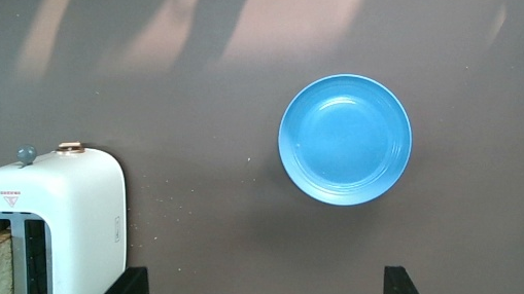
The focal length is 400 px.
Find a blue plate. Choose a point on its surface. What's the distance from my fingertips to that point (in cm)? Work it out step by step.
Where the fingertips would meet: pixel (267, 274), depth ≈ 16.4 cm
Blue plate: pixel (345, 140), depth ≈ 61.6 cm
Ahead = object depth − fingertip depth = 61.6 − 16.4 = 45.2 cm
Right of the fingertips ≈ 9.1 cm
Down from the fingertips ≈ -3.8 cm
Straight-line distance = √(ahead² + right² + down²) = √(45.2² + 9.1² + (-3.8)²) = 46.3 cm
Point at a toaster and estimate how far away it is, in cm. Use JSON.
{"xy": [59, 199], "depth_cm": 47.3}
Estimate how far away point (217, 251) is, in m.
0.642
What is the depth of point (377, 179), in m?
0.611
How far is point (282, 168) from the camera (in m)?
0.629
